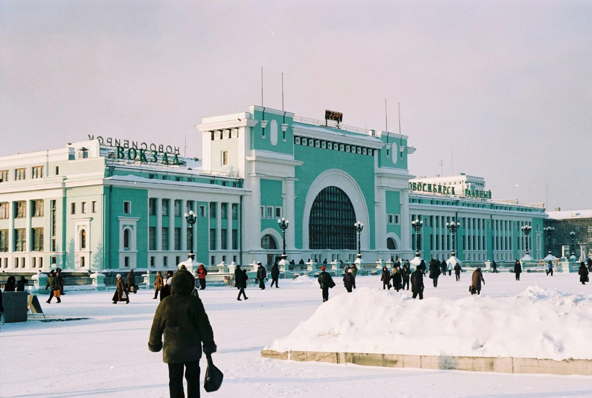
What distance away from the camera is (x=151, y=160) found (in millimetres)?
73119

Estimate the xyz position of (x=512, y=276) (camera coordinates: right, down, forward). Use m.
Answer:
(17.13, 6.17, 63.24)

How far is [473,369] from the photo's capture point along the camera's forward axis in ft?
42.2

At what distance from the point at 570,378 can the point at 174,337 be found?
21.3ft

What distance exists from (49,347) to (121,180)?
50.0 meters

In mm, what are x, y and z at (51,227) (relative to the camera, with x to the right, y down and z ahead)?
(-21067, 2485, 68944)

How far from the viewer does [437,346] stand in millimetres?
13282

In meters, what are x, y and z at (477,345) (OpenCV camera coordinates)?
(3.00, 2.42, 13.19)

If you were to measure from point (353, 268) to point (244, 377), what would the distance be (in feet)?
110

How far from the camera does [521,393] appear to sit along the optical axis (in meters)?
11.0

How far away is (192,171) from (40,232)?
1447 centimetres

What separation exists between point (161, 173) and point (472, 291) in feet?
143

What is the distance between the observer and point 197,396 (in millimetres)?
8944

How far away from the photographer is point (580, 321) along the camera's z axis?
13.2m

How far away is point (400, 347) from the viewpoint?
13.5 m

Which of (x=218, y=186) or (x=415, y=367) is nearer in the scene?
(x=415, y=367)

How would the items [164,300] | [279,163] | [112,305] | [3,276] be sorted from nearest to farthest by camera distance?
[164,300], [112,305], [3,276], [279,163]

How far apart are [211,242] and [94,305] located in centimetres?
4284

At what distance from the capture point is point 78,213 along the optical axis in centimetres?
6725

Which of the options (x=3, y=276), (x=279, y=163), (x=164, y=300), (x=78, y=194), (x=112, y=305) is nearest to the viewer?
(x=164, y=300)

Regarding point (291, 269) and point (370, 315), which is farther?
point (291, 269)

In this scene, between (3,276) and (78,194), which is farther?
(78,194)

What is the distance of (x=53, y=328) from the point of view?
21936 millimetres
